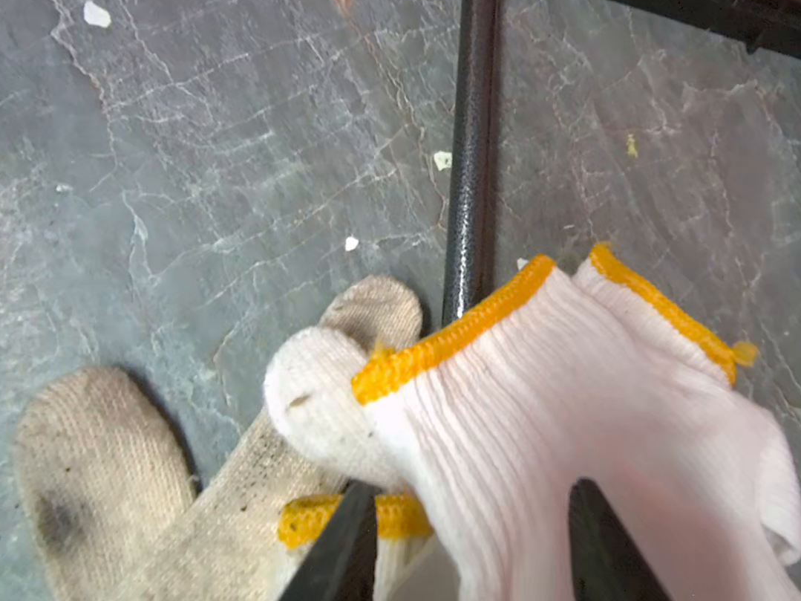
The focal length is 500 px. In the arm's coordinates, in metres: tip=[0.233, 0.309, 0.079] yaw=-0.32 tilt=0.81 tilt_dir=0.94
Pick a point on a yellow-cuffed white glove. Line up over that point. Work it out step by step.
Yellow-cuffed white glove: pixel (578, 409)
Going straight down, the gripper lands at: (456, 500)
Gap right in the picture ≈ 0.035 m
Gap up in the picture ≈ 0.017 m
Picture right, in the arm's axes = (cos(yaw), sin(yaw)) = (cos(-0.32), sin(-0.32)) = (0.949, -0.315)
Picture up, in the arm's axes = (-sin(yaw), cos(yaw)) = (0.315, 0.949)
Move = gap right * picture right + gap up * picture up = 0.035 * (0.949, -0.315) + 0.017 * (0.315, 0.949) = (0.039, 0.005) m
Goal = tip + move = (0.233, 0.309) + (0.039, 0.005) = (0.272, 0.314) m
Distance to move = sqrt(0.039^2 + 0.005^2) = 0.039 m
Lined up before the move (within 0.02 m)? 0.039 >= 0.02, so no
